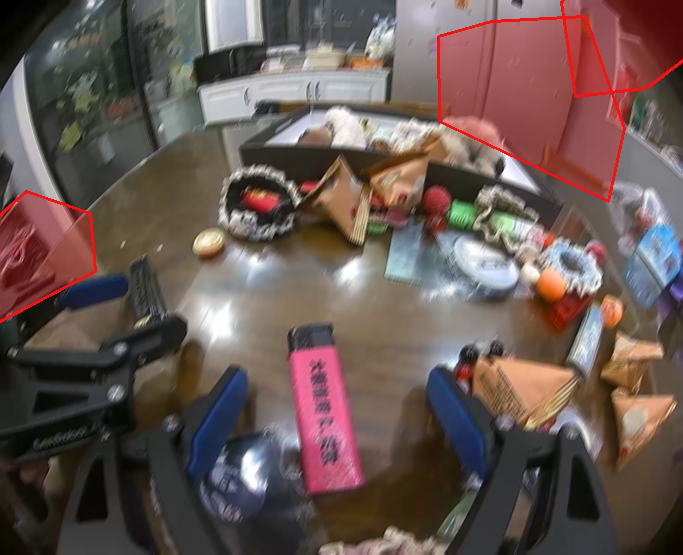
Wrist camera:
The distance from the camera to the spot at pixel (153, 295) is 13.9 cm.
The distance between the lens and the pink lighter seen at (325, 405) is 10.4 cm.
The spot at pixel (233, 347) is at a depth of 13.4 cm.
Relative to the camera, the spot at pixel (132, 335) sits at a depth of 9.5 cm.
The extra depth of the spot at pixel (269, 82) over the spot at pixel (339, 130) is 100.4 cm.
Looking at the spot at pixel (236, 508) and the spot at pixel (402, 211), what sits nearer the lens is the spot at pixel (236, 508).
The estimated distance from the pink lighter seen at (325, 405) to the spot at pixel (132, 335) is 9.6 cm.
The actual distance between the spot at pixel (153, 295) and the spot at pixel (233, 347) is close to 6.8 cm.
